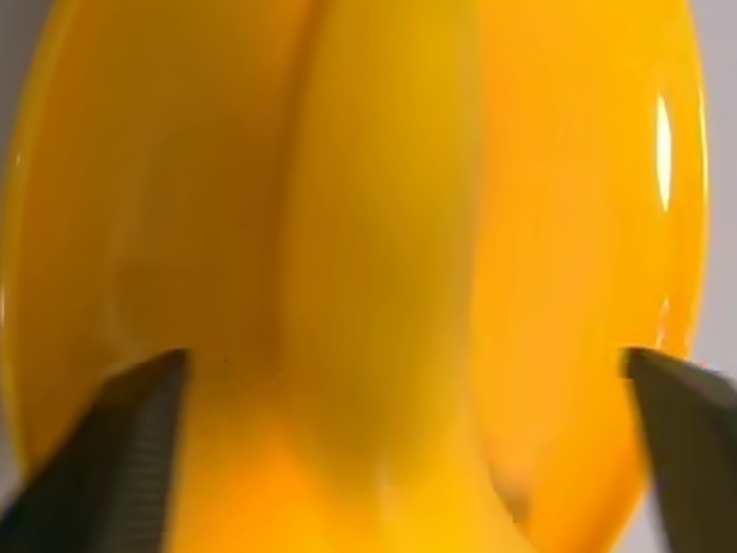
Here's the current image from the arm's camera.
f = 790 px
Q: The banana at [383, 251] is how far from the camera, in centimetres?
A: 13.6 cm
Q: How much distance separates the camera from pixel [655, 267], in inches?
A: 8.3 in
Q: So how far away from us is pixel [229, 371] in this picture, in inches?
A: 5.1 in
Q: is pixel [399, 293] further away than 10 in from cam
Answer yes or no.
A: no
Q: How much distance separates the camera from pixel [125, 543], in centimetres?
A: 8.9 cm
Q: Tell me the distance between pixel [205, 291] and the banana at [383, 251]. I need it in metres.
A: 0.031 m
